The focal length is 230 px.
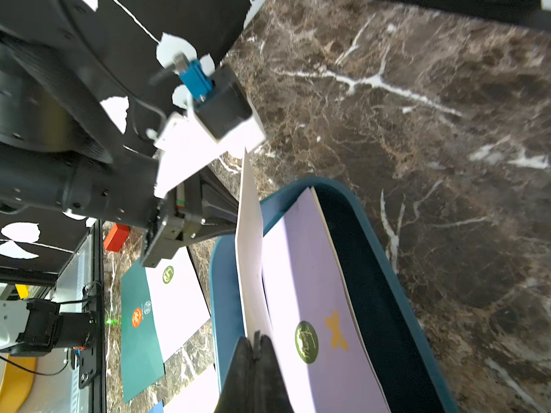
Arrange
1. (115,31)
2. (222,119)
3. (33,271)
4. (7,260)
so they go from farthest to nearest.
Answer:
(33,271) > (7,260) > (115,31) > (222,119)

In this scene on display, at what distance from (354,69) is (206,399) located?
1.407ft

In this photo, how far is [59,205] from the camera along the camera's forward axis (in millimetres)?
140

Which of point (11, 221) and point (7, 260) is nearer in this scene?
point (11, 221)

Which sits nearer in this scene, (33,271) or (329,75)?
(329,75)

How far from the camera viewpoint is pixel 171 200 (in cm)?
16.7

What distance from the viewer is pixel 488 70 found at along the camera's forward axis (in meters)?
0.235

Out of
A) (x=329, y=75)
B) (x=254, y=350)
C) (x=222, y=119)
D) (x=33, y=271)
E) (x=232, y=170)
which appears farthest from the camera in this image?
(x=33, y=271)

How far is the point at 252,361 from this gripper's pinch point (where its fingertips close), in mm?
20

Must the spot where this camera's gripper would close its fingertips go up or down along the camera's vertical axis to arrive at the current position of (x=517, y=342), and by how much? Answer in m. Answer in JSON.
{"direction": "down", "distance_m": 0.032}

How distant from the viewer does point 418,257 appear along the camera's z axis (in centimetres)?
21.4

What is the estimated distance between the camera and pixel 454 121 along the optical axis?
23.5 centimetres

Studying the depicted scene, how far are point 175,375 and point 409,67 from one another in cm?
46.4

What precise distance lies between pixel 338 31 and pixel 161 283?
0.463m

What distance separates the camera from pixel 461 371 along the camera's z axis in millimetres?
178

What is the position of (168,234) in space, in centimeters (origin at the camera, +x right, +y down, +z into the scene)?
(-8.1, 2.0, 16.6)

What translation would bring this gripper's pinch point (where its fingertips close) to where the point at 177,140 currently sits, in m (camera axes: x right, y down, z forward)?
(-0.057, -0.095, 0.059)

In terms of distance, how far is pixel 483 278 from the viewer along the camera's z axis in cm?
18.9

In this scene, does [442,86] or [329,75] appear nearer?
[442,86]

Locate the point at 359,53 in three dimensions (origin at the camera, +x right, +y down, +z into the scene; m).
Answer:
(0.106, -0.185, 0.319)

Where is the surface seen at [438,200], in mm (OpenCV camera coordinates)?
(141, -5, 220)

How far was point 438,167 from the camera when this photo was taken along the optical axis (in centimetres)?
22.9

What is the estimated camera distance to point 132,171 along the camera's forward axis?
0.162 m

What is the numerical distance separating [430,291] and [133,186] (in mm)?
246

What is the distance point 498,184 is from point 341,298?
0.492 feet

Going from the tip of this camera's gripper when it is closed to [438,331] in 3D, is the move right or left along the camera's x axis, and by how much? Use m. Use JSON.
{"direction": "right", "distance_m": 0.134}

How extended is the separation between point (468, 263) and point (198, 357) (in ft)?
1.015
